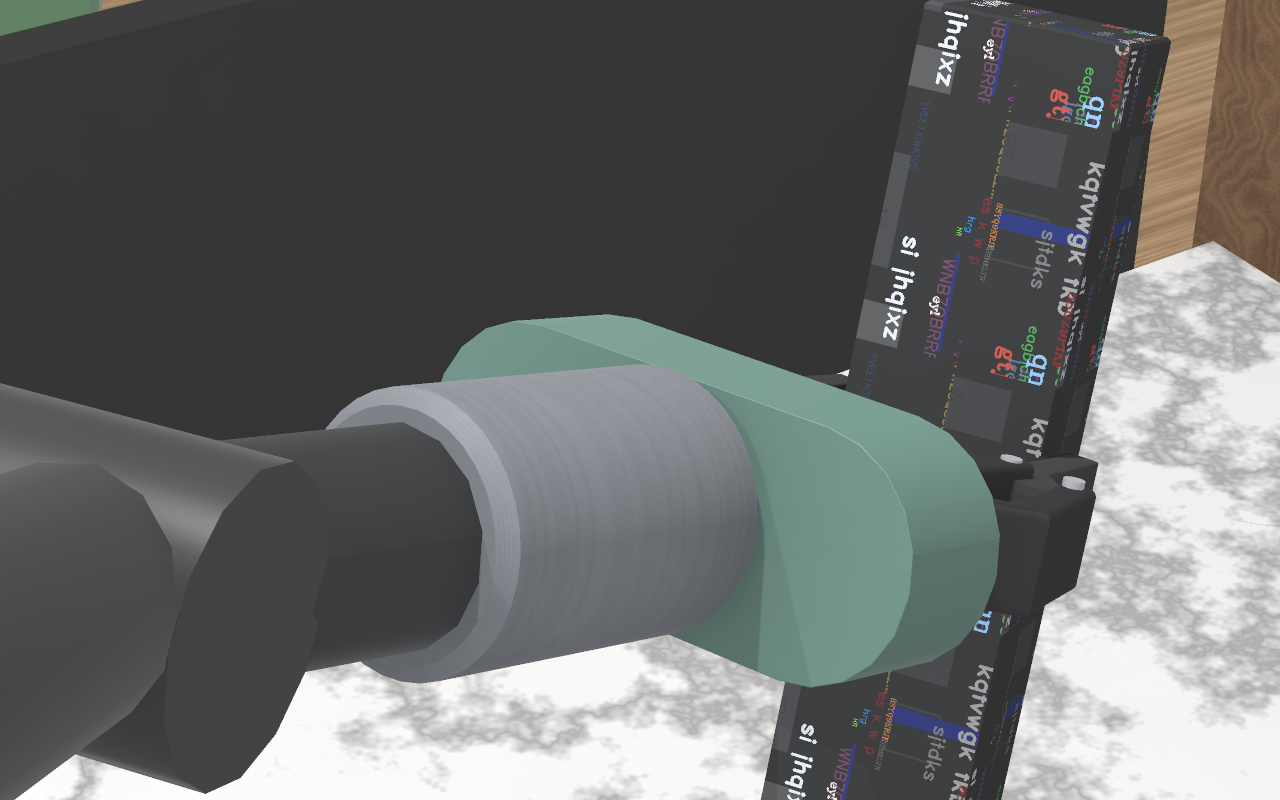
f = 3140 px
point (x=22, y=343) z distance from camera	111 cm.
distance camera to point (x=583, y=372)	58 cm.
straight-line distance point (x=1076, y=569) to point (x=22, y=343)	57 cm.
